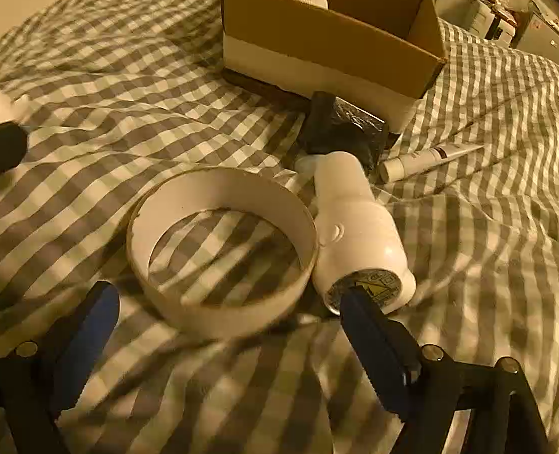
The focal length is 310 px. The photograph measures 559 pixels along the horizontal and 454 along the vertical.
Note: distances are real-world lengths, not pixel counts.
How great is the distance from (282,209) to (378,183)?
13.4 centimetres

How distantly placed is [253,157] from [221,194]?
0.076 m

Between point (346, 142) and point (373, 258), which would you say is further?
point (346, 142)

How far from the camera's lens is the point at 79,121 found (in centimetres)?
14.8

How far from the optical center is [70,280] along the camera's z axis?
0.382ft

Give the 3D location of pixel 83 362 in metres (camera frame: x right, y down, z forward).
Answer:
(-0.057, 0.043, 0.074)

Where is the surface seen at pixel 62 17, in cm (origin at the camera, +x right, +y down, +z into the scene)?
(-24.7, -24.7, 23.5)

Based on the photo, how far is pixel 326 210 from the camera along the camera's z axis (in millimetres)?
144

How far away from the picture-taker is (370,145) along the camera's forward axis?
0.238 m

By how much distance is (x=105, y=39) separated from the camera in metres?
0.201

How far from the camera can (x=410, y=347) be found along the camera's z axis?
0.273 feet

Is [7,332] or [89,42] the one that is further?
[89,42]

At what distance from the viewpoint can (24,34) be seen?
0.792 feet

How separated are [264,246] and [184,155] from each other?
0.274 ft

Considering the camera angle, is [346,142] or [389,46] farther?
[346,142]

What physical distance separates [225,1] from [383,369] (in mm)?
262

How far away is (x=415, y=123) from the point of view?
0.301 meters

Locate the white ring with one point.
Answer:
(224, 254)
